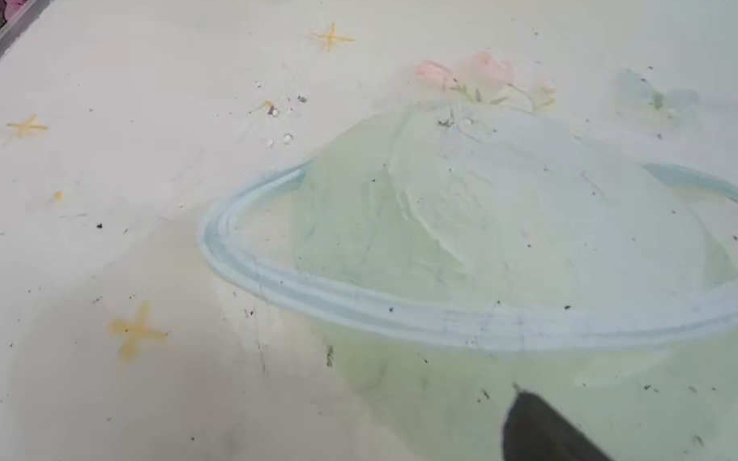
distance from the printed ringed planet located at (490, 258) to pixel (586, 14) is roughly 22.8 cm
Of the two, pixel (542, 24) and the printed ringed planet located at (490, 258), the one nearest the camera is the printed ringed planet located at (490, 258).
The image puts pixel (358, 297) at a depth of 25.2 cm.
The camera sees pixel (243, 271) at a depth of 24.7 cm.
